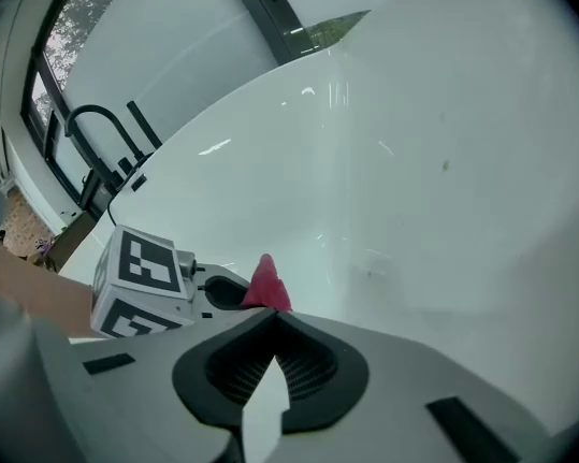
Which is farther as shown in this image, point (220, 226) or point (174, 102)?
point (174, 102)

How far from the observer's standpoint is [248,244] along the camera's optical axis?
478 millimetres

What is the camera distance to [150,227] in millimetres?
490

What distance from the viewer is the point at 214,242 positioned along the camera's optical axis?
1.617ft

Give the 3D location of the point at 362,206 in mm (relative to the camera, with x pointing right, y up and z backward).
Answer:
(149, 50, -314)

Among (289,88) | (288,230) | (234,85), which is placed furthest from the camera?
(234,85)

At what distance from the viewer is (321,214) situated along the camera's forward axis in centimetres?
40.8

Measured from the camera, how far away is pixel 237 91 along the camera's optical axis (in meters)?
0.29

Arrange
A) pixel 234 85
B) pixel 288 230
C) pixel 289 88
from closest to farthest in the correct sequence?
pixel 289 88 → pixel 288 230 → pixel 234 85

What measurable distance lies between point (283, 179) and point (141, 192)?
497 millimetres

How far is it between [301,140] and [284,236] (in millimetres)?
253

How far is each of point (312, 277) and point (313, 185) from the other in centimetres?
24.0

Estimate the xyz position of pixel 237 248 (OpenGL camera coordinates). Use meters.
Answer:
(-0.161, -0.054, -0.490)

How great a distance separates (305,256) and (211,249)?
315 millimetres

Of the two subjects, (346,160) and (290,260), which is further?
(290,260)

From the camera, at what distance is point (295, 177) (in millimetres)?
383

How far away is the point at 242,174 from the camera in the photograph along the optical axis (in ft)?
1.28

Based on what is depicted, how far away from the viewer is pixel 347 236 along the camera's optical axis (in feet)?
1.19

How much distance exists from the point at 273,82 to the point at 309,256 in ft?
1.41

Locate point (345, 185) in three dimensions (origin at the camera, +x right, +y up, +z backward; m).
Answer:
(0.124, 0.102, -0.342)

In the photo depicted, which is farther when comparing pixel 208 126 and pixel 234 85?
pixel 234 85

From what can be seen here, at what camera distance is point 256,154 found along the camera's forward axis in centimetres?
36.4

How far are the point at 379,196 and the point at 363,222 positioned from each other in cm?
6.6
